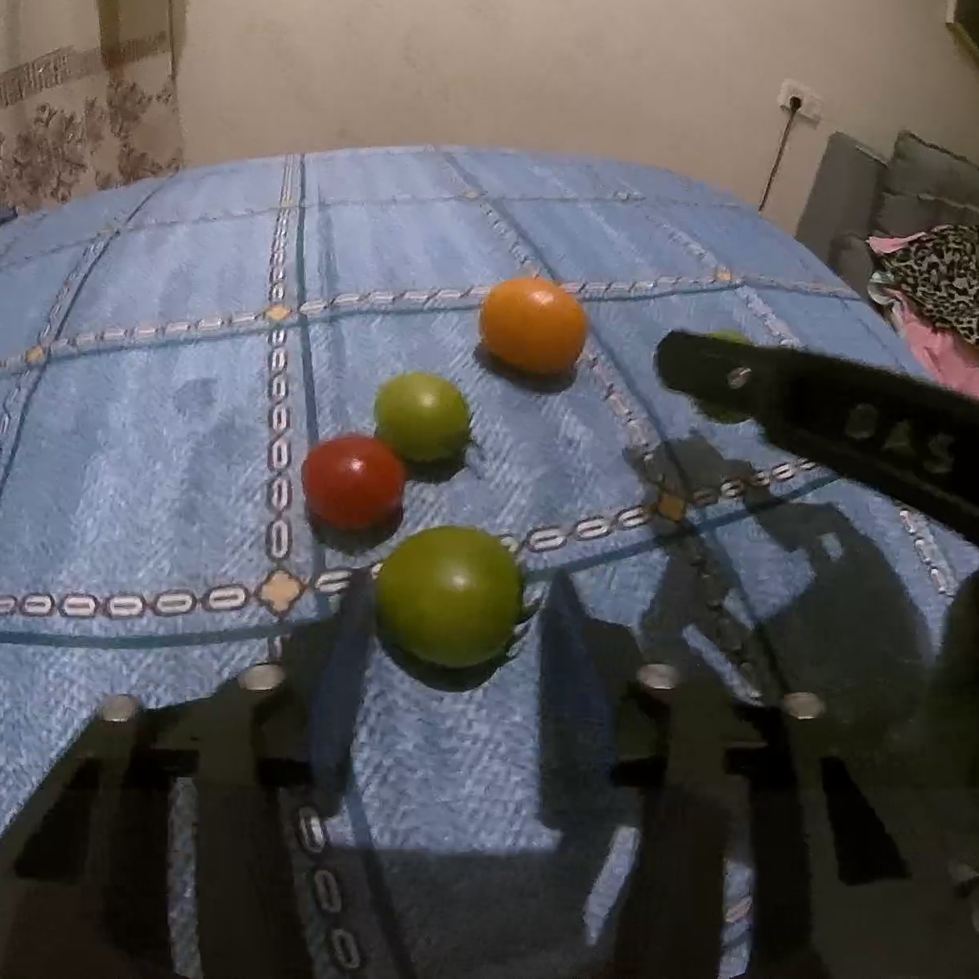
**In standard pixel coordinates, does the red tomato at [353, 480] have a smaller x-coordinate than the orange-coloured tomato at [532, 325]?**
yes

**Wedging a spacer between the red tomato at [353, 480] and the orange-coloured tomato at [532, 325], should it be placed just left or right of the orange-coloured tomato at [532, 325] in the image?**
left

